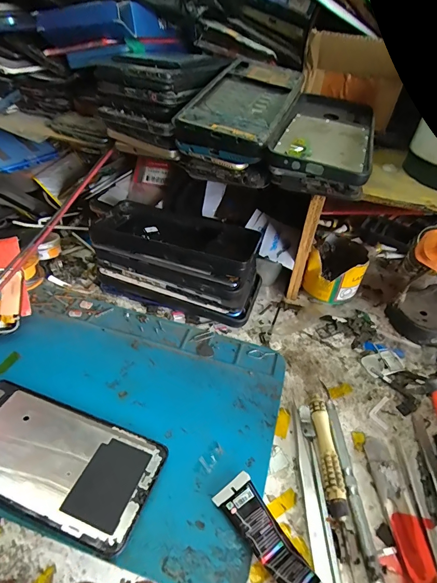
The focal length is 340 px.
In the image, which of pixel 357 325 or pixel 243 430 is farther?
pixel 357 325

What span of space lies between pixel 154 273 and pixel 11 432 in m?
0.18

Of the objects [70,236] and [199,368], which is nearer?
[199,368]

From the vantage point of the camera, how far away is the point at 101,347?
0.33 metres

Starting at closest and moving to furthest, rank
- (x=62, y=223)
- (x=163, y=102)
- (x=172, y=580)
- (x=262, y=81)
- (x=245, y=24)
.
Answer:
1. (x=172, y=580)
2. (x=163, y=102)
3. (x=262, y=81)
4. (x=245, y=24)
5. (x=62, y=223)

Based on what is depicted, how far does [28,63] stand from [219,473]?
438mm

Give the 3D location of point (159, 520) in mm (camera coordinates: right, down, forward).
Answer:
(-39, 150, 225)

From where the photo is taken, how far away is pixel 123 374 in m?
0.31

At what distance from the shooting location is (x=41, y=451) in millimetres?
252

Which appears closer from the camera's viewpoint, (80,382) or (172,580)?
(172,580)

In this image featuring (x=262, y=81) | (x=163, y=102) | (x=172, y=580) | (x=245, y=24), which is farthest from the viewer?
(x=245, y=24)

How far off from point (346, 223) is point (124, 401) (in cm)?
40.7

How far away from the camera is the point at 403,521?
23.5cm

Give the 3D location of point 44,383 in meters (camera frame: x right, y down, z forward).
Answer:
(-0.150, 0.079, 0.295)

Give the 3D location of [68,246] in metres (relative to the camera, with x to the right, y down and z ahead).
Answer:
(-0.197, -0.060, 0.451)

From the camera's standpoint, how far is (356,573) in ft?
0.71

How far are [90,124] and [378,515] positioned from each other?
420 millimetres

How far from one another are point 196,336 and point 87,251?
204 mm

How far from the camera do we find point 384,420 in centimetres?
29.8

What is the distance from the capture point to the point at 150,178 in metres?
0.46

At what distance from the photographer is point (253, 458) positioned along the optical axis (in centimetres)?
26.2

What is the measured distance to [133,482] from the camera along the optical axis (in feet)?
0.78

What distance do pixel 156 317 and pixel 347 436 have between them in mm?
212
